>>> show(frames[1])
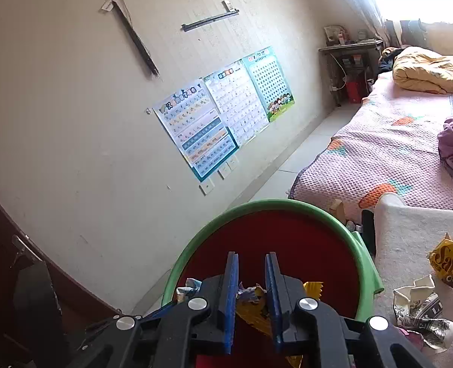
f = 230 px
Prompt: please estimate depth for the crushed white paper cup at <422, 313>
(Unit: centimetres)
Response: 11.8

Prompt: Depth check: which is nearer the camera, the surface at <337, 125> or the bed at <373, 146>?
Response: bed at <373, 146>

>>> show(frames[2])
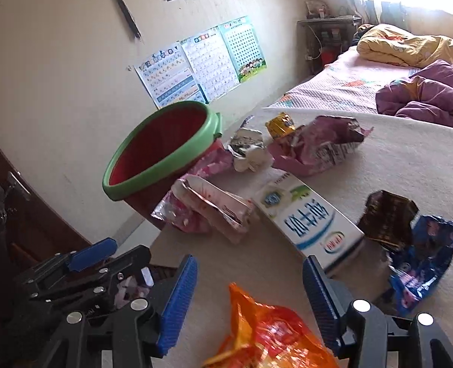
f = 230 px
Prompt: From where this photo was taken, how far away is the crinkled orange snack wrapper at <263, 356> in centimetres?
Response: 12.3

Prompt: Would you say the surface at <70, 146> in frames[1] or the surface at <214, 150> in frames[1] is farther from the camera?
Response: surface at <214, 150> in frames[1]

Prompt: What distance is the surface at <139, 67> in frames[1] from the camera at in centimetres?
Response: 112.0

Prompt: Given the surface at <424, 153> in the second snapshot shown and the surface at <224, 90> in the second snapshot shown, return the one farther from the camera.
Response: surface at <224, 90> in the second snapshot shown

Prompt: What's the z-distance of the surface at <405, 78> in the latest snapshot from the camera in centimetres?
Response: 68.8

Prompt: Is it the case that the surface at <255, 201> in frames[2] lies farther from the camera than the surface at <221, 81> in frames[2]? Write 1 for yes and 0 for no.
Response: 0

